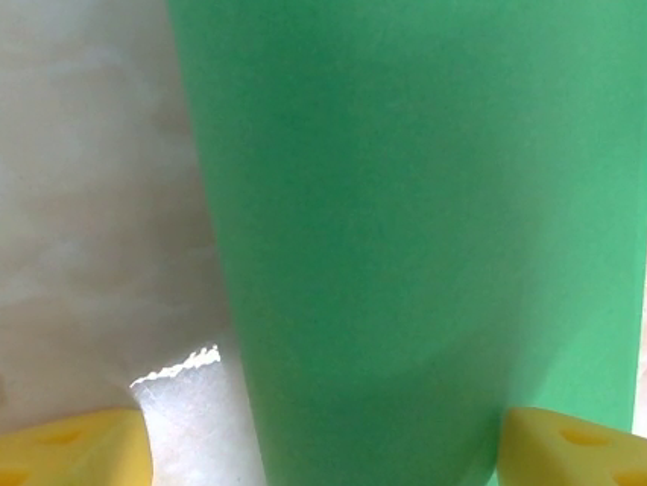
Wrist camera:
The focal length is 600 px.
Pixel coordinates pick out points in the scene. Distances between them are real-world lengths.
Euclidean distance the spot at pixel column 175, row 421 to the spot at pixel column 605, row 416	9.3 cm
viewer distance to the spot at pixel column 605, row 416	13.1 cm
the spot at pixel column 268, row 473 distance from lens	10.5 cm
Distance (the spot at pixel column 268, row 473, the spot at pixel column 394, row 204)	5.2 cm
